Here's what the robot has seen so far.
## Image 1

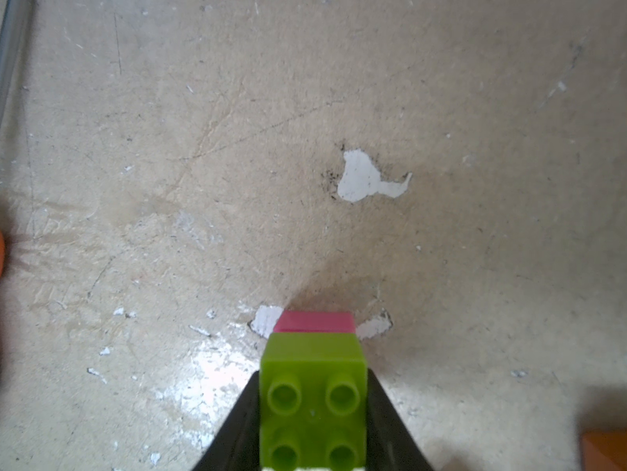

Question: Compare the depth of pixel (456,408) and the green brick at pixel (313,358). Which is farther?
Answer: Pixel (456,408) is more distant.

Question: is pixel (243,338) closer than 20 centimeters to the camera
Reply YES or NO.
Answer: YES.

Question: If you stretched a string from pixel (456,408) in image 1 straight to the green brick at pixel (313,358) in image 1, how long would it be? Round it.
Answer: Straight line: 8 centimeters.

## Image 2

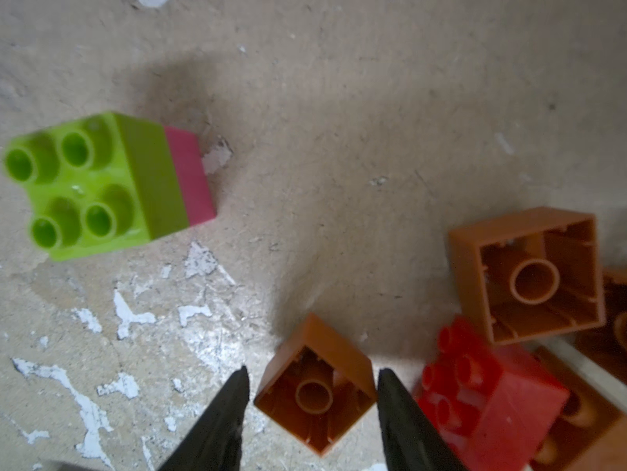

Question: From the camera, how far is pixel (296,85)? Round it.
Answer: The depth is 9 centimeters.

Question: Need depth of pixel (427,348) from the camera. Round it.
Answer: Its depth is about 11 centimeters.

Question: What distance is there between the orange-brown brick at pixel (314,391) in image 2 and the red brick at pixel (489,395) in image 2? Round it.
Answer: roughly 6 centimeters

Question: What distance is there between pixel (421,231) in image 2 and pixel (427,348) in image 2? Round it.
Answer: 5 centimeters

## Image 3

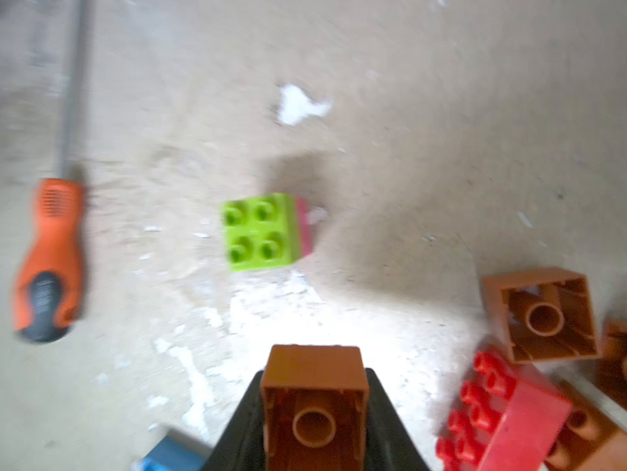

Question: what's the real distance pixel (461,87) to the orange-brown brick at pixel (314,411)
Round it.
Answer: Roughly 15 centimeters.

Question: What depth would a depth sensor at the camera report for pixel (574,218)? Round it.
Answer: About 12 centimeters.

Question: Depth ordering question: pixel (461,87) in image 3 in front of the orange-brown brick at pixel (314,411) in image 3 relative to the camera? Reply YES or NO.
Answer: NO.

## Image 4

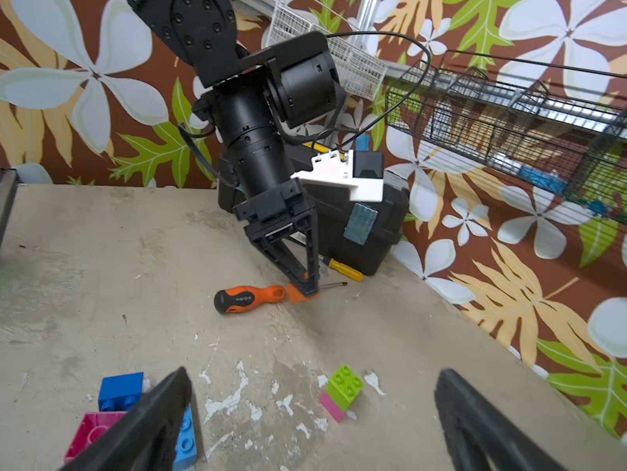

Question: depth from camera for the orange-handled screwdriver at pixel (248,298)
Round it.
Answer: About 37 centimeters from the camera.

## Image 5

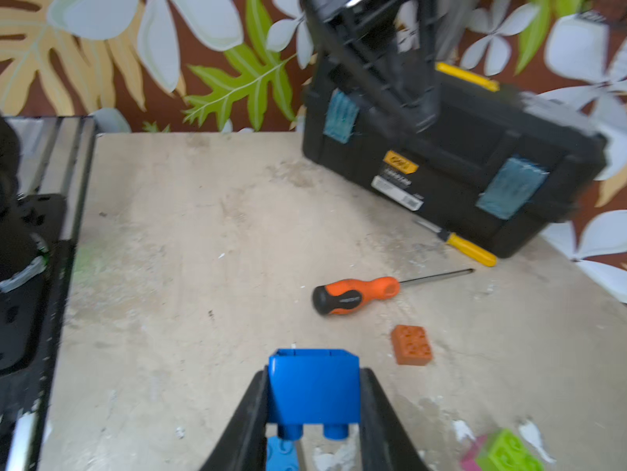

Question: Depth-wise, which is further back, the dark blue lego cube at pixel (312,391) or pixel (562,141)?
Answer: The more distant is pixel (562,141).

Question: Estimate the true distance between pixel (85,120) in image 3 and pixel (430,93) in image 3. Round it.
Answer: Approximately 24 centimeters.

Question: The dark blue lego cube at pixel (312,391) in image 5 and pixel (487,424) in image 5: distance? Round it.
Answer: Just about 26 centimeters.

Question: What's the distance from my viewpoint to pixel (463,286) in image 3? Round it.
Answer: That's 14 centimeters.

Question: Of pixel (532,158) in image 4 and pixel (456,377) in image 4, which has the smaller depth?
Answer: Closer: pixel (456,377) in image 4

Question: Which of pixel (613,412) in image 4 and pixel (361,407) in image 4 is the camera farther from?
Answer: I'd go with pixel (613,412) in image 4.

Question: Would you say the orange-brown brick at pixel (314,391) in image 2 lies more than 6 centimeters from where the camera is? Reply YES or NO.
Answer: YES.

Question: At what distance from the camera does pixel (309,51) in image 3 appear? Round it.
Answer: Approximately 15 centimeters.

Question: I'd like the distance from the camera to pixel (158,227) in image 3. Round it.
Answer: The depth is 18 centimeters.

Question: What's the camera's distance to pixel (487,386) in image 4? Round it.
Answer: Pixel (487,386) in image 4 sits about 42 centimeters away.

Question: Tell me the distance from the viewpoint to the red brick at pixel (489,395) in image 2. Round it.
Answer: 8 centimeters, roughly.

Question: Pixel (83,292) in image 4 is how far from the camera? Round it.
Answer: It's roughly 33 centimeters from the lens.

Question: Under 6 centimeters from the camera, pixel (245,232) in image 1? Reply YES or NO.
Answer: NO.

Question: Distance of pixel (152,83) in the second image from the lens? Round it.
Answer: About 10 centimeters from the camera.

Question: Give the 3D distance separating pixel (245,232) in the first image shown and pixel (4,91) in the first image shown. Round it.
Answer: Straight line: 13 centimeters.

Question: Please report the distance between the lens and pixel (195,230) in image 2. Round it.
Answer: That's 11 centimeters.

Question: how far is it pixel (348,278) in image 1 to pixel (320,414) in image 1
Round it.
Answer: Roughly 5 centimeters in a straight line.

